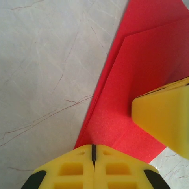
| Wrist image vertical direction from the gripper axis for the folded red paper at (142, 63) | up |
| the folded red paper at (142, 63) camera range | 11 cm |
| end effector lateral offset to the folded red paper at (142, 63) | right 3 cm |
